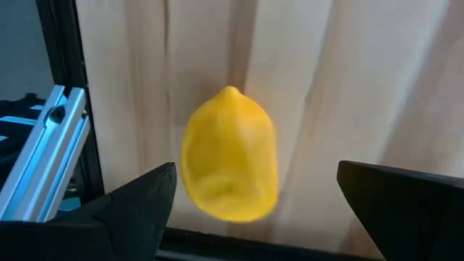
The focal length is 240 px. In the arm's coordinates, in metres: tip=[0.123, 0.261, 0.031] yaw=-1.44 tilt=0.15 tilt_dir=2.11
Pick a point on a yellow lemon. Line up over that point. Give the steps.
Yellow lemon: pixel (228, 154)
Where the gripper would land: (258, 167)
Error right in the image ≈ -0.014 m
Error up in the image ≈ 0.006 m
Image right, in the arm's axes = (cos(yaw), sin(yaw)) = (cos(-1.44), sin(-1.44)) = (0.130, -0.991)
Image up, in the arm's axes = (-sin(yaw), cos(yaw)) = (0.991, 0.130)
Move = error right × image right + error up × image up = -0.014 × (0.130, -0.991) + 0.006 × (0.991, 0.130) = (0.004, 0.015) m
Target = tip + move = (0.123, 0.261) + (0.004, 0.015) = (0.127, 0.276) m
Distance to move = √(0.004² + 0.015²) = 0.016 m
Lined up before moving (within 0.02 m)? 0.016 < 0.02, so yes
